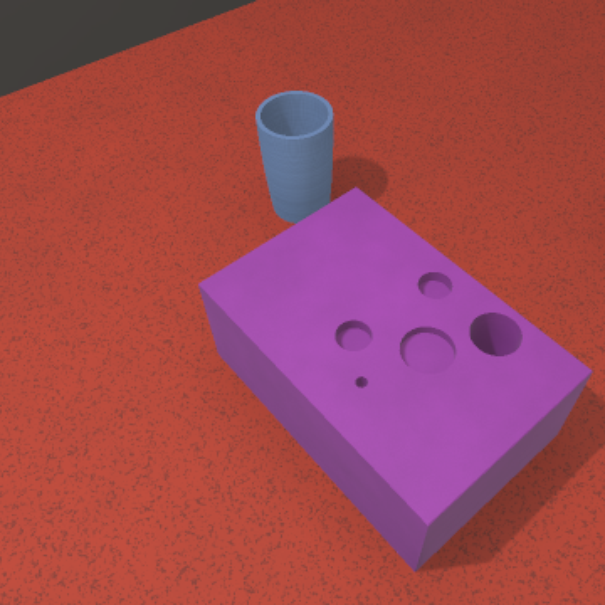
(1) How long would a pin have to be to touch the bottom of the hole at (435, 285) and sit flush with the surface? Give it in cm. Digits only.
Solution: 0.7
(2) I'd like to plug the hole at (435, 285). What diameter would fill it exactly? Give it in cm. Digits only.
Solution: 1.8
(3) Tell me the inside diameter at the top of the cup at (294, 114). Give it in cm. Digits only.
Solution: 4.3
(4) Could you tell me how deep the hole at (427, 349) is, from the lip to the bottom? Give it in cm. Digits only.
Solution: 0.5
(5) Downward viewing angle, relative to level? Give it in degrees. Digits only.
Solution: 53
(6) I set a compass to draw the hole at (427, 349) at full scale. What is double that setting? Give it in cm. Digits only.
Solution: 2.7
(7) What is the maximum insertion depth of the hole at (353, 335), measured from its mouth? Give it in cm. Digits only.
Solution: 0.7
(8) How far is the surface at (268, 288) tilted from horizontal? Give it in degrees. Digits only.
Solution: 0
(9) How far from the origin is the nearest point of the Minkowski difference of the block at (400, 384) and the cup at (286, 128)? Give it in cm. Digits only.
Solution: 4.4
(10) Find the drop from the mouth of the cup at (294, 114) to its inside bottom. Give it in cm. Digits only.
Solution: 7.5
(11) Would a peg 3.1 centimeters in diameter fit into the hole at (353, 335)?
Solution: no
